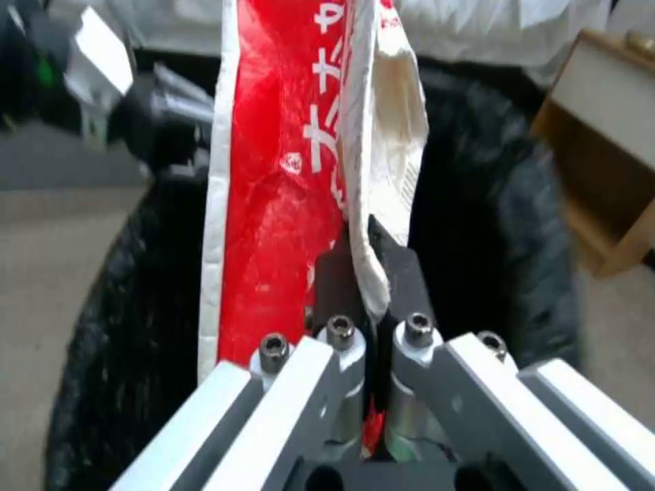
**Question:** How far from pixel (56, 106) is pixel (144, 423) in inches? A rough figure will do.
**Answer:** 6 inches

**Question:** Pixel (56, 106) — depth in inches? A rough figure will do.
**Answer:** 8 inches

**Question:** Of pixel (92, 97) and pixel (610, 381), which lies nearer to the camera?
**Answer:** pixel (92, 97)

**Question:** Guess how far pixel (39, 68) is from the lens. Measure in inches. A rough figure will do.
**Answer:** 7 inches

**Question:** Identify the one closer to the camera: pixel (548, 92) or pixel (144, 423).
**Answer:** pixel (144, 423)

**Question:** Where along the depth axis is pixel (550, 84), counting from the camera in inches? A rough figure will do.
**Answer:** 46 inches

